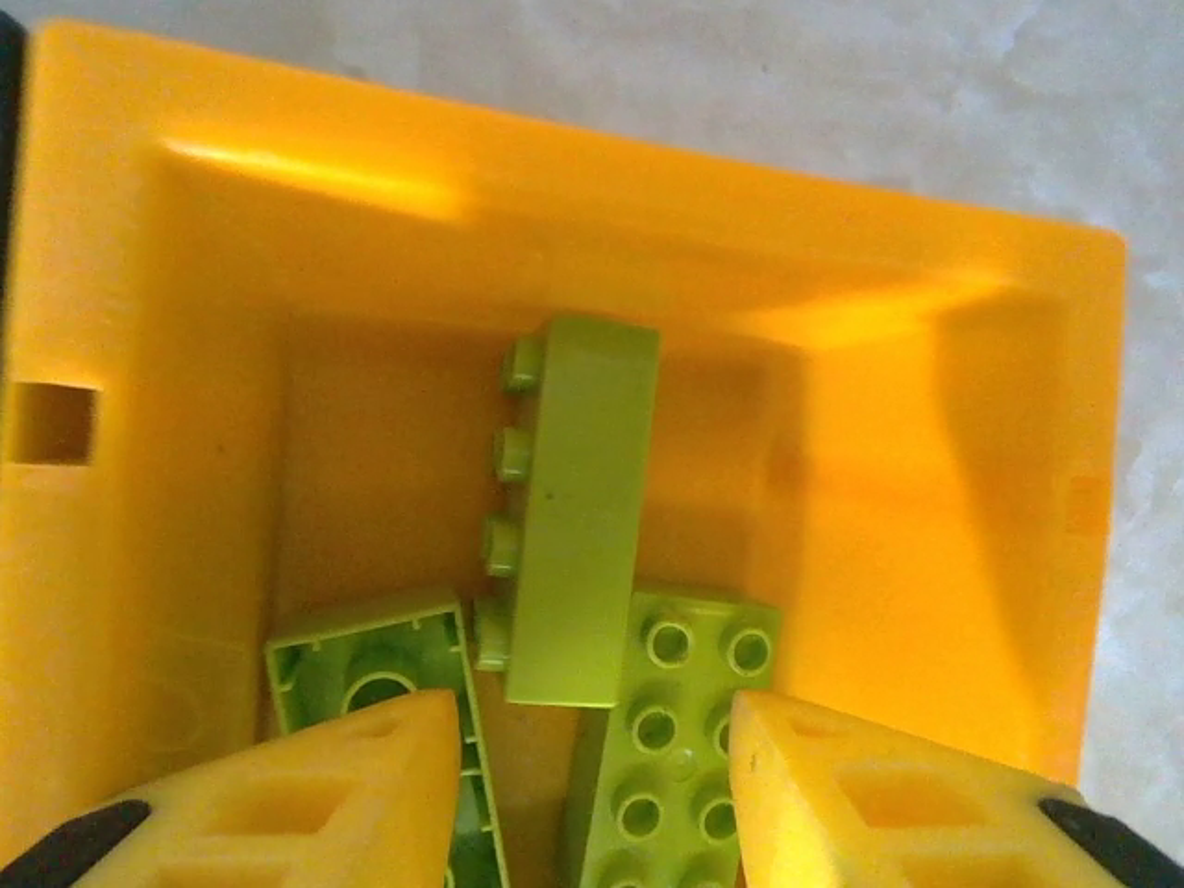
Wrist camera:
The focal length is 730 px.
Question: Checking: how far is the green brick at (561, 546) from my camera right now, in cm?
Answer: roughly 11.9 cm

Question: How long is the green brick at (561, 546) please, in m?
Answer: roughly 0.063 m

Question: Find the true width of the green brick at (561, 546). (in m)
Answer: roughly 0.023 m

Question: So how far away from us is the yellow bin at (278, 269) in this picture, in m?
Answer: roughly 0.094 m

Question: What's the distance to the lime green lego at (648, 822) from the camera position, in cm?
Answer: roughly 13.5 cm

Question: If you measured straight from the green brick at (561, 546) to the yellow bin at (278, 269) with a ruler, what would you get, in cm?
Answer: roughly 5.9 cm

